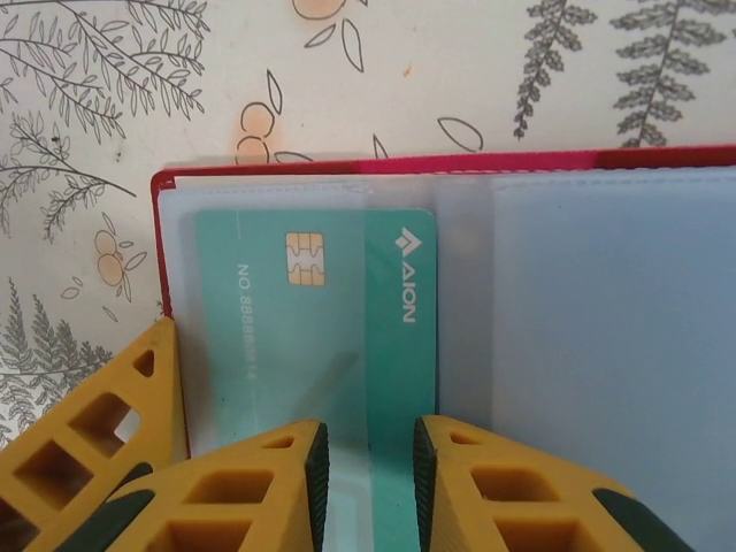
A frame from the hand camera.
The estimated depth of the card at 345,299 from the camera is 0.092 m.
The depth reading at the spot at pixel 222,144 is 0.107 m.
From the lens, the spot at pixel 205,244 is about 0.102 m away.
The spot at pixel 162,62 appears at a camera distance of 0.109 m.
